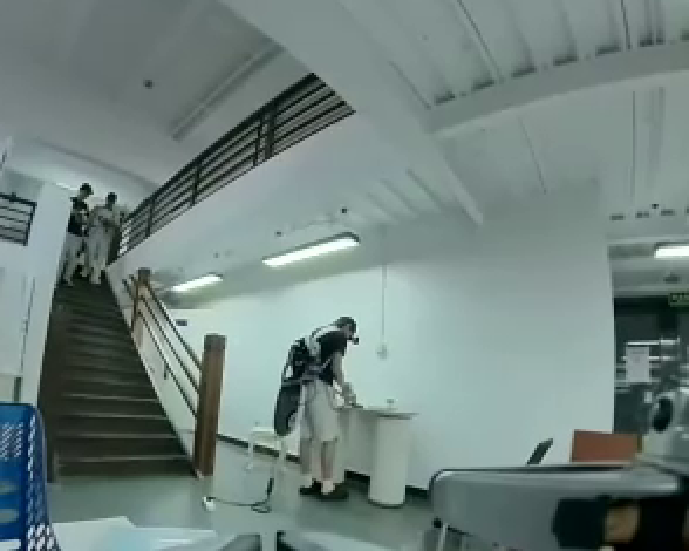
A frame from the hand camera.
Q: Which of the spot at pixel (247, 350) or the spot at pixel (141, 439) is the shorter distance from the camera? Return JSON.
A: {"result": "spot at pixel (141, 439)"}
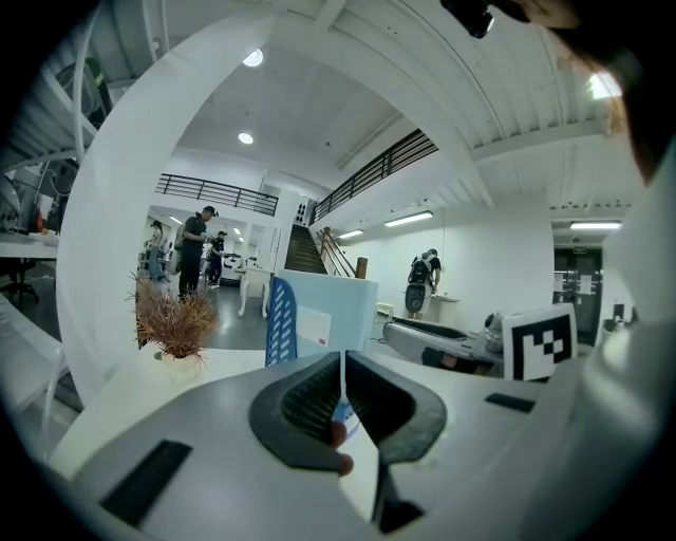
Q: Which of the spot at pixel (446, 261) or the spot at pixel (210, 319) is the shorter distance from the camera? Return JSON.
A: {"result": "spot at pixel (210, 319)"}
